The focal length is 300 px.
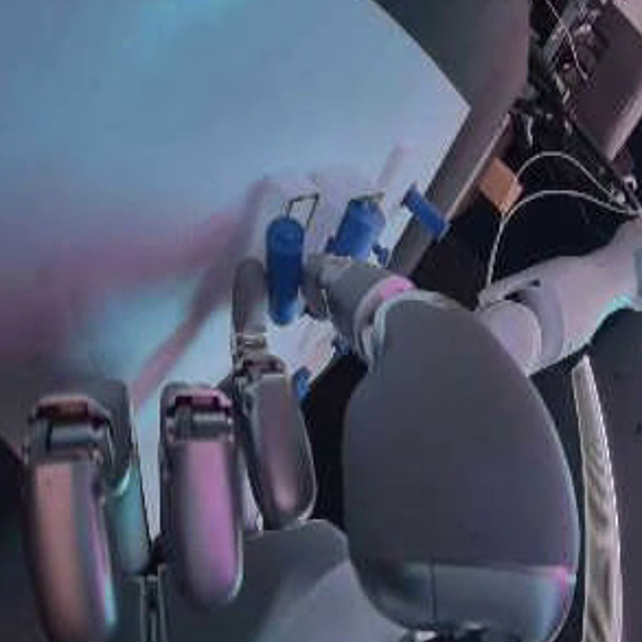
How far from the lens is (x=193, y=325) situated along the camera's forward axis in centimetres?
12.6

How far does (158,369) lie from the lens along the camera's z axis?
0.397 feet

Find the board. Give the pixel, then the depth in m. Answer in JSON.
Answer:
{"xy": [75, 117], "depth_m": 0.046}

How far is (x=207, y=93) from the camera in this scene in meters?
0.071

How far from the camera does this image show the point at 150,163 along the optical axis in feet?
0.226

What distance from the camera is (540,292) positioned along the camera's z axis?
33.8cm

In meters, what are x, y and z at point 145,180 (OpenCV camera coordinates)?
(-0.048, -0.032, 0.071)

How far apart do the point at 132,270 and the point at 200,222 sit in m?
0.027

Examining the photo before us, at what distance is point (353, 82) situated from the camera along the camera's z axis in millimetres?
117

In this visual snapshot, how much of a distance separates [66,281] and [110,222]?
18 millimetres

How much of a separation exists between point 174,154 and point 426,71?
0.161m

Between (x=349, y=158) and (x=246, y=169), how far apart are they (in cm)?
7.1

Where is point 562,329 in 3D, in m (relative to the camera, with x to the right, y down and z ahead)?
(0.325, 0.002, 0.324)

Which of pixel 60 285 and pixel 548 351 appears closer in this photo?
pixel 60 285

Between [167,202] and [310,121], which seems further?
[310,121]

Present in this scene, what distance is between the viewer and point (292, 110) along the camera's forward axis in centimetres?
10.0

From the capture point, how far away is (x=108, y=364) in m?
0.092

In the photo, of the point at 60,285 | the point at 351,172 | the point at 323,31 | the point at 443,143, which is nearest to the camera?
the point at 60,285
